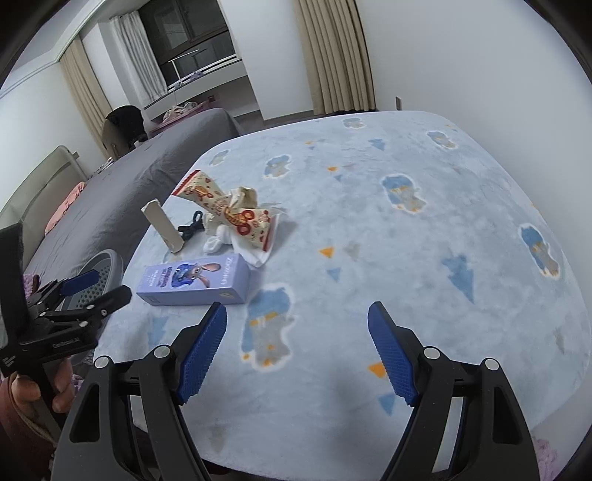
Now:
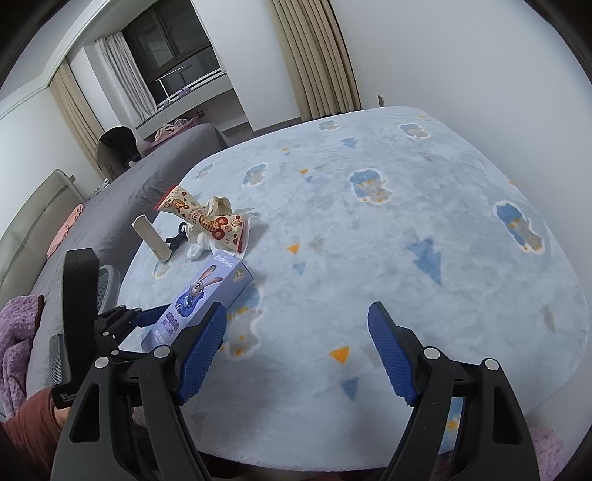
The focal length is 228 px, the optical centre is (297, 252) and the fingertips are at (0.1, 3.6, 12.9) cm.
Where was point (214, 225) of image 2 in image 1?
[239, 218]
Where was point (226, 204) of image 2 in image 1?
[252, 196]
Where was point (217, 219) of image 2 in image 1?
[243, 212]
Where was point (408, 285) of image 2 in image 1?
[444, 300]
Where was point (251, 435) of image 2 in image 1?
[281, 450]
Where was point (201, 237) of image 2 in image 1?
[222, 230]
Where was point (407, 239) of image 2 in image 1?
[442, 253]
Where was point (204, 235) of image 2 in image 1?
[225, 228]
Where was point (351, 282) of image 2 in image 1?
[389, 293]
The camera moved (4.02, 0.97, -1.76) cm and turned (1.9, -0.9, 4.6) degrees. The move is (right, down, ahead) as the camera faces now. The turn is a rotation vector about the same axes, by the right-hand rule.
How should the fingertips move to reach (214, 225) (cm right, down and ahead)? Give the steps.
Same point in image 1: (239, 218)
Lens distortion: too large to triangulate
Depth by eye ≈ 26.5 cm
Right of the camera ≈ -10.2 cm
Down from the camera ≈ -3.4 cm
Offset = (right, down, depth) − fingertips = (-10.2, -3.4, 26.5) − (0.1, 3.6, 12.9) = (-10.3, -7.0, 13.6) cm
Is that point where the fingertips would close? no
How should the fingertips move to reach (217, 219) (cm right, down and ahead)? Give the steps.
Same point in image 1: (243, 212)
Lens distortion: too large to triangulate
Depth by eye ≈ 27.2 cm
Right of the camera ≈ -10.1 cm
Down from the camera ≈ -4.2 cm
Offset = (right, down, depth) − fingertips = (-10.1, -4.2, 27.2) − (0.1, 3.6, 12.9) = (-10.2, -7.8, 14.3) cm
Is that point where the fingertips would close? no
